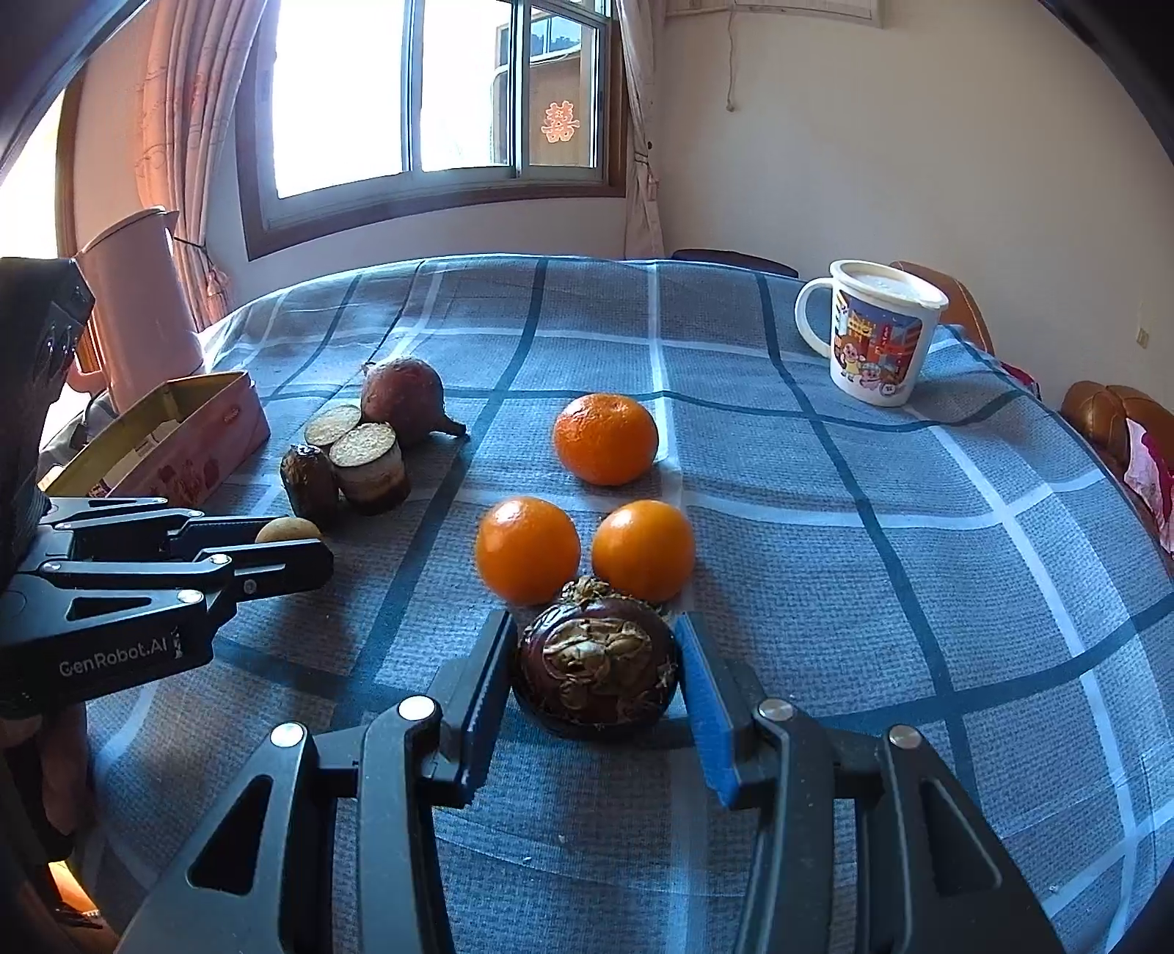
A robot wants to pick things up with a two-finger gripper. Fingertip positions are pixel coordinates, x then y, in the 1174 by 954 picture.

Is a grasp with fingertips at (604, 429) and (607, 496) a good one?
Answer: Yes

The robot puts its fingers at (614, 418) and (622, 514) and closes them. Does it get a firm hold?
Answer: Yes

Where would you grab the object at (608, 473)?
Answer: [[510, 462], [688, 444]]

